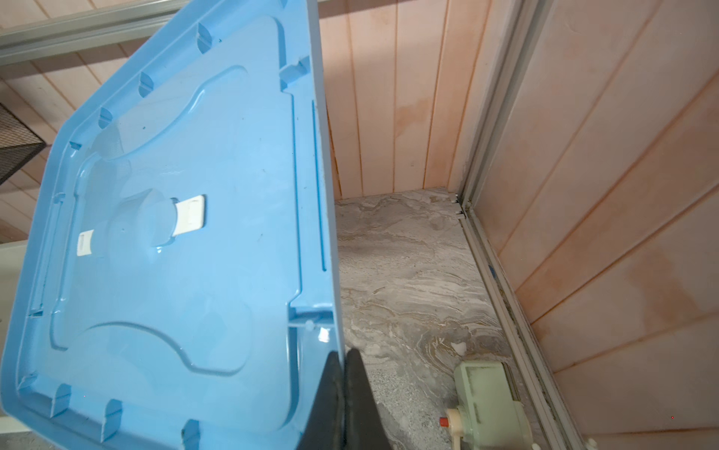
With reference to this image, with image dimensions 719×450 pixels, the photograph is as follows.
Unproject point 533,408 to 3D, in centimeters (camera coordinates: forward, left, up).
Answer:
(34.0, -26.1, -23.9)

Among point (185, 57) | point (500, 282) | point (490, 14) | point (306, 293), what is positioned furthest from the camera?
point (500, 282)

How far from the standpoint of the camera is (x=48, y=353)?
20.4 cm

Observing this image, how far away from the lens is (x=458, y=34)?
362 mm

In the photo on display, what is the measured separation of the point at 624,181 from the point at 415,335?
11.93 inches

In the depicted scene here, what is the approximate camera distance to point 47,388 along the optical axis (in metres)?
0.195

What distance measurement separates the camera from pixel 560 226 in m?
0.341

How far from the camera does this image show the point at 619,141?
25.5cm

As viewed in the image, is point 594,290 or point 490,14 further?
point 490,14

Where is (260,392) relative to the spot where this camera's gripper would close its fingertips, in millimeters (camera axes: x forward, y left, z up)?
(10, 32, -17)

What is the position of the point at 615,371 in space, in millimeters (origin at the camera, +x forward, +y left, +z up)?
(287, -314, -161)

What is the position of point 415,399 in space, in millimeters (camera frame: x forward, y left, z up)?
(349, -103, -234)

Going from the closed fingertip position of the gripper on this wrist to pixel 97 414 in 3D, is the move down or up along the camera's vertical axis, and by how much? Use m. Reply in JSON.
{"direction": "down", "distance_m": 0.067}

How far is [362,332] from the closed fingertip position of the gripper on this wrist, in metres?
0.338

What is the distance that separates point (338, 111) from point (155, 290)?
38.1 cm

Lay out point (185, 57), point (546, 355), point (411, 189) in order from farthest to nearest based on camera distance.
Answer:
point (411, 189), point (546, 355), point (185, 57)

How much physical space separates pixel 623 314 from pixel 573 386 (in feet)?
0.462

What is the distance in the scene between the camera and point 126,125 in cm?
20.1

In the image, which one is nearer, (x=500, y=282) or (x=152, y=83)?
(x=152, y=83)

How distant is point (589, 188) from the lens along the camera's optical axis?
11.50 inches

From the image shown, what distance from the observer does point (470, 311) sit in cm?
40.4

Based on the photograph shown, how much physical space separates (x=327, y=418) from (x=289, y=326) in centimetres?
4.2

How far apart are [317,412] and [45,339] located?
0.288m

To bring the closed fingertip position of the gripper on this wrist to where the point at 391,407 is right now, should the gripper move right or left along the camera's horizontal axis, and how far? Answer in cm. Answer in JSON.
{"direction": "right", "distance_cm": 7.0}

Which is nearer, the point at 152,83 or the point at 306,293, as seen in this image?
the point at 306,293

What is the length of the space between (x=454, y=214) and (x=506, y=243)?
0.104 m

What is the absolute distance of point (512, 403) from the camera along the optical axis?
0.288m
